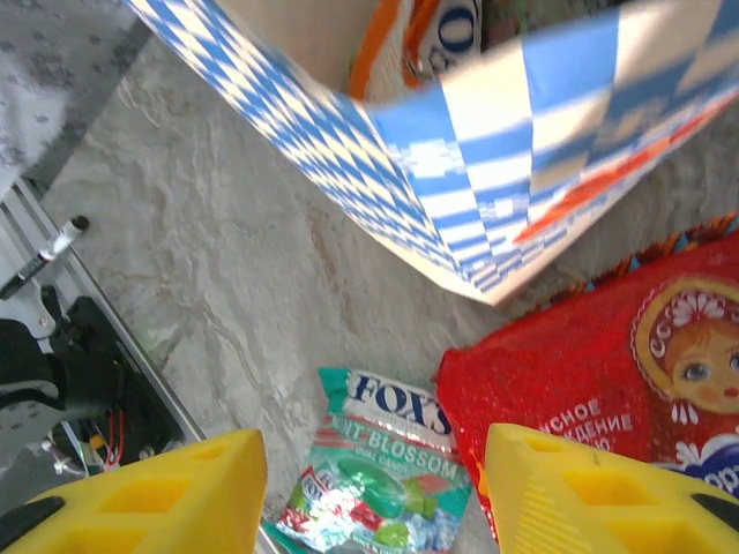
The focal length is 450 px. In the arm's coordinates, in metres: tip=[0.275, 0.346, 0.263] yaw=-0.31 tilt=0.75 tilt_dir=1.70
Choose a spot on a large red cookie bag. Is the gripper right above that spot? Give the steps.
Large red cookie bag: at (625, 369)
Going straight down, the gripper lands at: (497, 401)
Offset right in the image ≈ 0.070 m
Offset up in the image ≈ 0.016 m
Image right, in the arm's axes = (cos(yaw), sin(yaw)) = (cos(-0.31), sin(-0.31)) = (0.952, -0.305)
Image up, in the arm's axes = (-sin(yaw), cos(yaw)) = (0.305, 0.952)
Move = offset right × image right + offset up × image up = 0.070 × (0.952, -0.305) + 0.016 × (0.305, 0.952) = (0.072, -0.006) m
New position = tip + move = (0.275, 0.346) + (0.072, -0.006) = (0.347, 0.340) m
Distance to move = √(0.072² + (-0.006)²) = 0.072 m
Lined up (within 0.02 m)? 0.072 ≥ 0.02, so no
